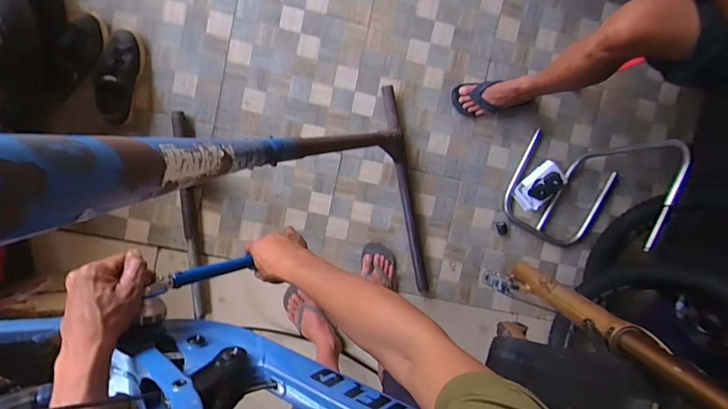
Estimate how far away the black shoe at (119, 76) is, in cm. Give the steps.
Edge pixels: (130, 30), (105, 122)
Real size across the view ≈ 27.4 cm
Size in pixels = √((130 − 105)² + (122 − 30)²) = 95 px
Focal length ≈ 390 px
Distance from the camera = focal length × real size ÷ size in pixels = 390 × 27.4 ÷ 95 = 112.5 cm
